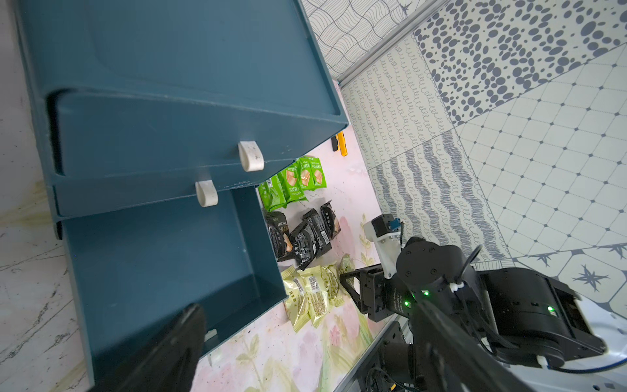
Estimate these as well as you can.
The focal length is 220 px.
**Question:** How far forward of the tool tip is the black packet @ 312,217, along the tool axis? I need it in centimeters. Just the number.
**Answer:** 31.5

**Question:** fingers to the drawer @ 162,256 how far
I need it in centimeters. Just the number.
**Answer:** 23.6

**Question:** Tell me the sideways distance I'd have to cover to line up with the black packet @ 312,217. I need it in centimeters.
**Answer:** 0.7 to the right

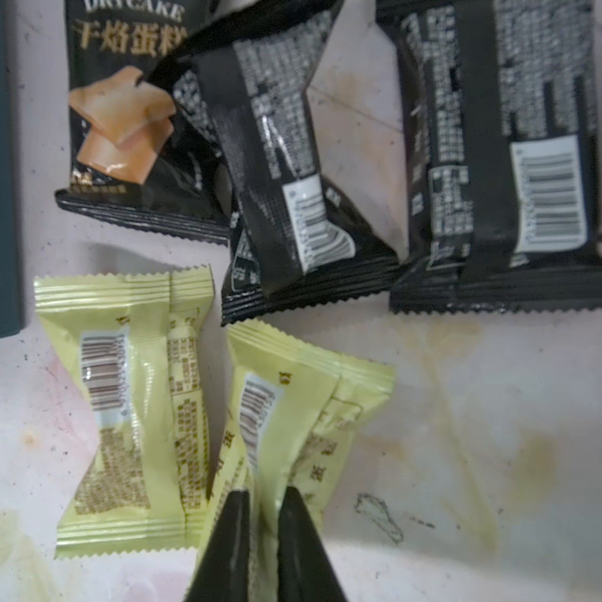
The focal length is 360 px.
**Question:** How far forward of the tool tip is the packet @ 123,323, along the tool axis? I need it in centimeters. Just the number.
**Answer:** 3.1

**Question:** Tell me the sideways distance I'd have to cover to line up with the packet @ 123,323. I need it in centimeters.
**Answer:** 4.1 to the left

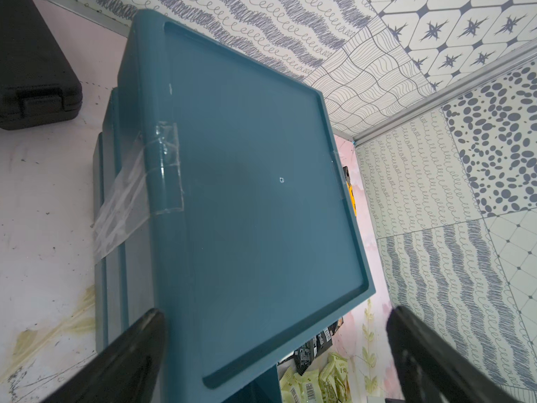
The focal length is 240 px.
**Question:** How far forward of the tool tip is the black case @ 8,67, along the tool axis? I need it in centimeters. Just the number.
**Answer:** 17.7

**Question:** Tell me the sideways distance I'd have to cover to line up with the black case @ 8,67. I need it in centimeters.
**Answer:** 24.7 to the left

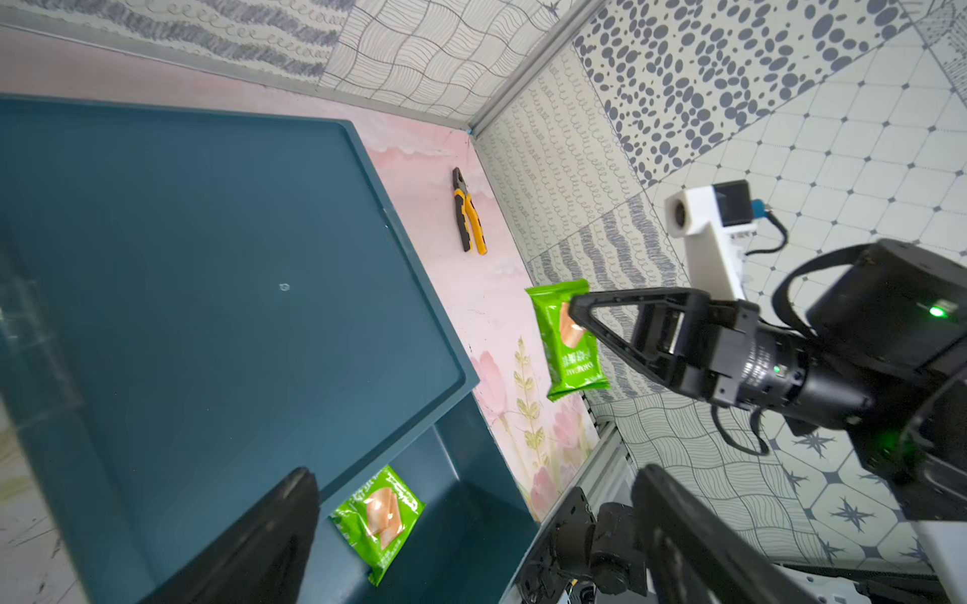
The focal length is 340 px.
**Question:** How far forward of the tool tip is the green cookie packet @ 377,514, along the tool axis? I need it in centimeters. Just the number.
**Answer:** 7.0

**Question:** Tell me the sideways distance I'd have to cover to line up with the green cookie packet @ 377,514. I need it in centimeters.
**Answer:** 6.2 to the left

